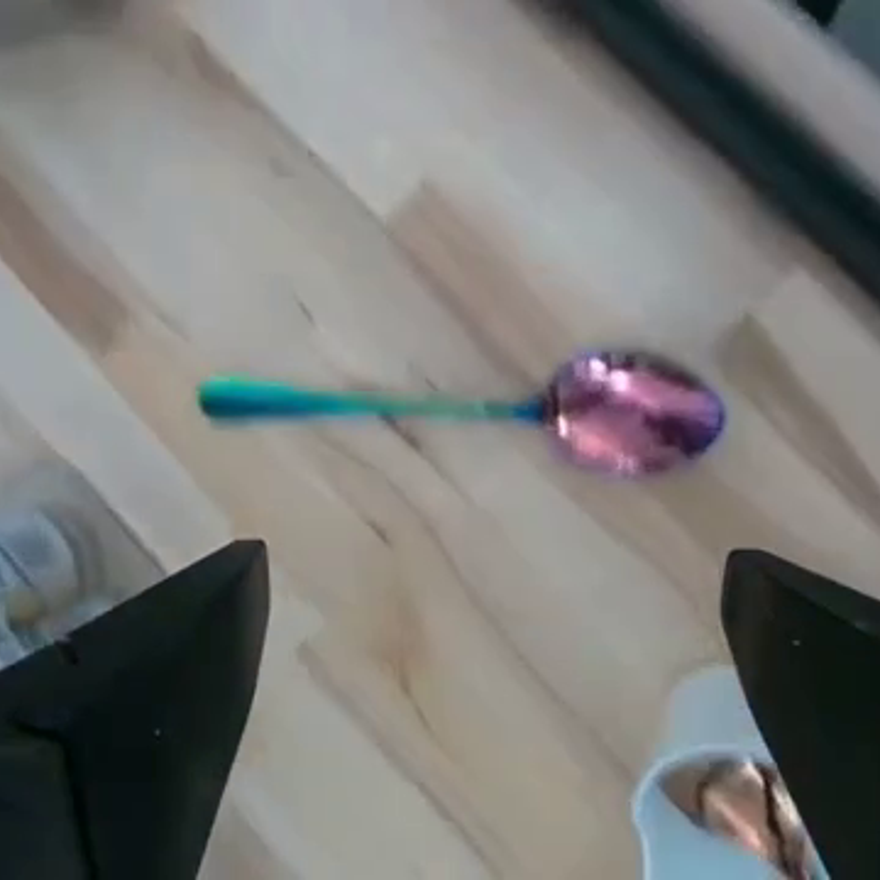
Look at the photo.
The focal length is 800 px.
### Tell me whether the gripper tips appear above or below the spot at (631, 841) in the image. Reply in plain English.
In the image, the gripper tips are above the spot at (631, 841).

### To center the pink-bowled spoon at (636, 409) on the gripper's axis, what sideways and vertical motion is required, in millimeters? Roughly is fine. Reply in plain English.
It's 60 mm right and 27 mm down.

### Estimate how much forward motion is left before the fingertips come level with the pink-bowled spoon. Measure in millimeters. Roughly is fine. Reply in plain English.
Roughly 157 mm.

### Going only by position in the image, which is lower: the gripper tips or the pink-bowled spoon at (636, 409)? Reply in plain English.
In the image, the gripper tips appear lower than the pink-bowled spoon at (636, 409).

